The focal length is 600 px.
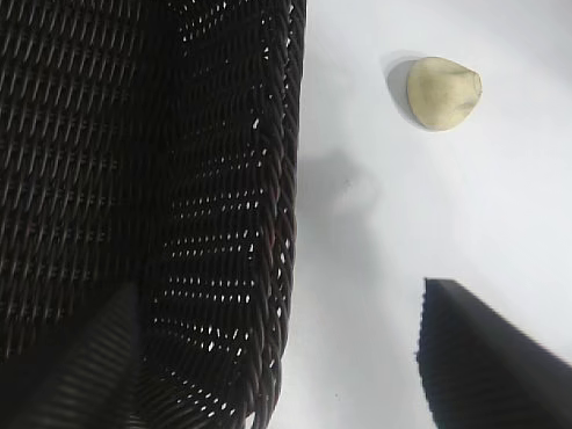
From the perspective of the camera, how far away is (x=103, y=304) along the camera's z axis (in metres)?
0.106

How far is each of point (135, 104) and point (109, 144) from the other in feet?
0.106

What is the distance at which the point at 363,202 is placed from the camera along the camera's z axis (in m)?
0.469

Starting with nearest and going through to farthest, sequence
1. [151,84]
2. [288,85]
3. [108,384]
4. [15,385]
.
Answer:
[15,385]
[108,384]
[288,85]
[151,84]

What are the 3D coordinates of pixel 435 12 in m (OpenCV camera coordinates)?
(0.142, -0.192, 0.562)

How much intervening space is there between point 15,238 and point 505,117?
452 mm

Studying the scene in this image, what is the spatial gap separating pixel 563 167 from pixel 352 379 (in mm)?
339

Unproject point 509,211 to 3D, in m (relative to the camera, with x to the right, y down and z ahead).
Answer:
(0.205, -0.003, 0.553)

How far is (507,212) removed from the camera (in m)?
0.551

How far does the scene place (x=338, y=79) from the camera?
483mm

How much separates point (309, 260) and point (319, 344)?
0.059m

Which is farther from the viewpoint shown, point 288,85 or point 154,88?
point 154,88

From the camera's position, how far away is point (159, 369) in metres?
0.332

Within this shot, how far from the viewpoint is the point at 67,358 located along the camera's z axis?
88 millimetres

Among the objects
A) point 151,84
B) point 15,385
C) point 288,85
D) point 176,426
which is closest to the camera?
point 15,385

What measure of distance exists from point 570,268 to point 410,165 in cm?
20.4

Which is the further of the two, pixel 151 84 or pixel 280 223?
pixel 151 84

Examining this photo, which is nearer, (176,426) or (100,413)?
(100,413)

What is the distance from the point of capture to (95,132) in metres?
0.363

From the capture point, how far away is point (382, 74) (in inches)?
20.03

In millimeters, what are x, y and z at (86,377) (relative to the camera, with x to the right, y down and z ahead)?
(-30, 24, 92)

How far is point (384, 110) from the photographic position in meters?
0.501

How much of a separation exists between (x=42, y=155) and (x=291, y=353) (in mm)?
202
